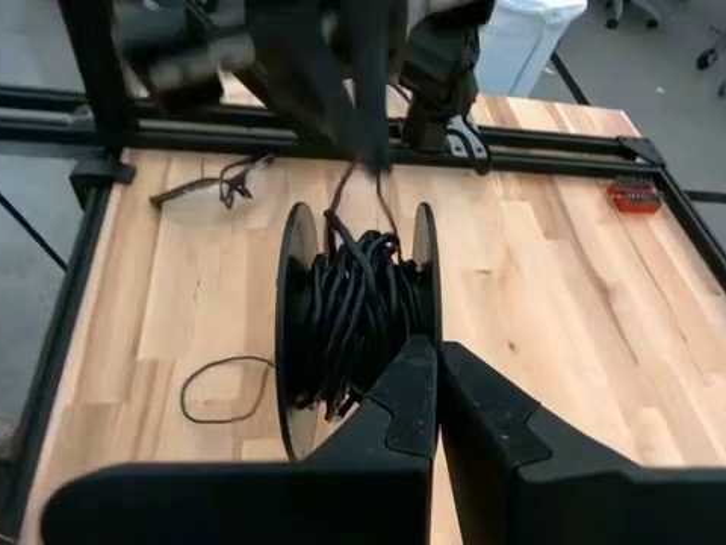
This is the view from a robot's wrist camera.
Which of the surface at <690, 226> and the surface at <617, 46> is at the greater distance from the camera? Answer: surface at <617, 46>
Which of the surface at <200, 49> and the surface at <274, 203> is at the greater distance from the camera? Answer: surface at <274, 203>
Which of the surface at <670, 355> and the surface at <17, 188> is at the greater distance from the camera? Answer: surface at <17, 188>
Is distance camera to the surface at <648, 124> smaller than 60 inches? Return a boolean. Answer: false
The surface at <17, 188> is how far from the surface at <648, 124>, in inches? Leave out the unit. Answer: 104.2
